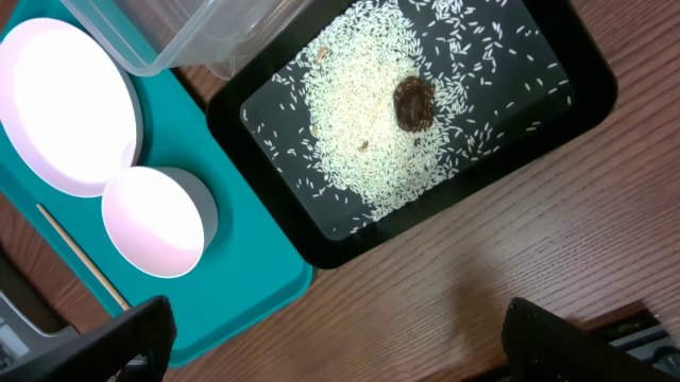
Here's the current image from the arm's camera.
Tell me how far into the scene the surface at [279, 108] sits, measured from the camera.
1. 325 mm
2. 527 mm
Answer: 1.
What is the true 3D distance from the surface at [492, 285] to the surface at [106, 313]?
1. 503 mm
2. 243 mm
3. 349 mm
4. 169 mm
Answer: 1.
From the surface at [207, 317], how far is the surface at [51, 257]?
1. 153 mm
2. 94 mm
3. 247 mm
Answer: 3.
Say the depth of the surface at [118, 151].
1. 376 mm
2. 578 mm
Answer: 1.
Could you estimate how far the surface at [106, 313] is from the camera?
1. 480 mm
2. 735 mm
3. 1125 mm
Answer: 1.
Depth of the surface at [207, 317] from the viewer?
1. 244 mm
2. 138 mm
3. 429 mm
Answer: 3.
